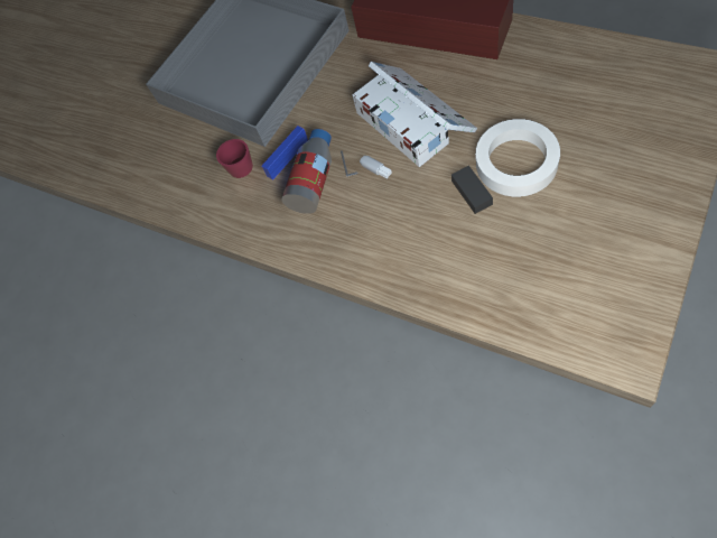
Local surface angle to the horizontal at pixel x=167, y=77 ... 90°
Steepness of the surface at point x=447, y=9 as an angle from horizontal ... 0°
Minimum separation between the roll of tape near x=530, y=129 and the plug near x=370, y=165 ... 11.7 centimeters
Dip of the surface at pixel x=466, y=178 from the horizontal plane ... 0°
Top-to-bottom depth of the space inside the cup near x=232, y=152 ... 3.4 centimeters
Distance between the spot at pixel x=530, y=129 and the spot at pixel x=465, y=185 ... 12.0 centimeters
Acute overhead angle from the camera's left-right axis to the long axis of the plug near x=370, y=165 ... 39°
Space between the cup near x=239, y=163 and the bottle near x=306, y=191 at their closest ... 7.0 centimeters
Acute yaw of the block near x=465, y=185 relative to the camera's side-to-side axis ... 64°
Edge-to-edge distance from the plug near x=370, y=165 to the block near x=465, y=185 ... 8.5 centimeters
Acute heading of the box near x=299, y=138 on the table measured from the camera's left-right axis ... 52°
